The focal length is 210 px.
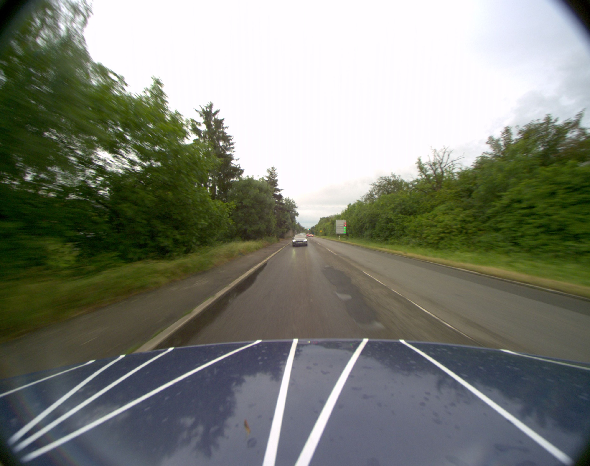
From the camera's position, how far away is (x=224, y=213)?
36.3 ft

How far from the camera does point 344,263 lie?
10338mm

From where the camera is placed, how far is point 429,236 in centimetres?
1716

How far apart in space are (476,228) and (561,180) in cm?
432

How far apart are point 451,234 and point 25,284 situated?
19.8 meters

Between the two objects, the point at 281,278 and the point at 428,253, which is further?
the point at 428,253

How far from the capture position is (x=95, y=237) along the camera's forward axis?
25.0 feet

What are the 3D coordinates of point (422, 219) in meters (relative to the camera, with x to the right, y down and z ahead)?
(11.60, -1.41, 19.03)

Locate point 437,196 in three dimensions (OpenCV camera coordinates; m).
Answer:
(13.78, -3.76, 20.17)

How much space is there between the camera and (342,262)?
423 inches

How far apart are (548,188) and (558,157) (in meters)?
8.55

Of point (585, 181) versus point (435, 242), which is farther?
point (435, 242)

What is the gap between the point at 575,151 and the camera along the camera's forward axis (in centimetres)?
1299

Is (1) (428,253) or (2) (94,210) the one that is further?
(1) (428,253)

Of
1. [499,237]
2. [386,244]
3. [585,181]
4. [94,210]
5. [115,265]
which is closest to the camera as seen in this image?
[115,265]

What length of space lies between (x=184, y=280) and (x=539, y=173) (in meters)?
20.6

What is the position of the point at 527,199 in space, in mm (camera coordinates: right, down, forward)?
(11961, -1822, 10697)

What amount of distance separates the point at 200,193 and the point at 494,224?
17.7 m

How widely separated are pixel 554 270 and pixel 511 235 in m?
4.12

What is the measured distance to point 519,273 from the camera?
8.19m

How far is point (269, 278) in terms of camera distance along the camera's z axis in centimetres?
786

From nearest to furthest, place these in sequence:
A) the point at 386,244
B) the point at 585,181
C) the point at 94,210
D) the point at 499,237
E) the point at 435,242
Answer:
the point at 94,210 → the point at 585,181 → the point at 499,237 → the point at 435,242 → the point at 386,244

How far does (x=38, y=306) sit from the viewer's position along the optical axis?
3322mm
